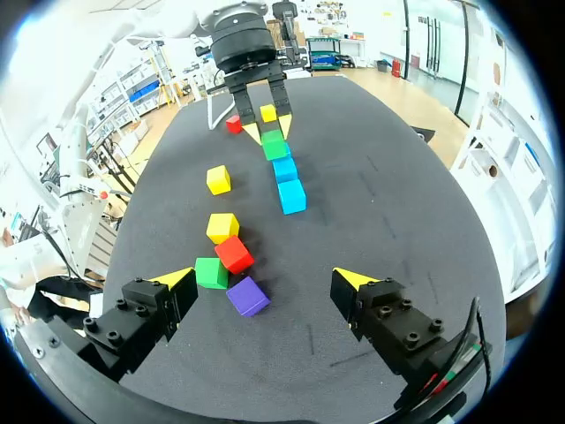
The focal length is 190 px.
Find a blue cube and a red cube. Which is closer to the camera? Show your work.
Blue cube: at (291, 190), depth ~ 23.2 cm
Red cube: at (236, 258), depth ~ 19.0 cm
Depths: 19.0 < 23.2
Closer: red cube
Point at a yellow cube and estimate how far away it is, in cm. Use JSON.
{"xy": [218, 181], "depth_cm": 27.2}
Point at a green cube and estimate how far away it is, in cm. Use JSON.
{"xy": [210, 271], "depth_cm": 18.4}
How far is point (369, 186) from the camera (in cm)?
25.1
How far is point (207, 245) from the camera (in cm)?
23.9
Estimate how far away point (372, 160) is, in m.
0.282
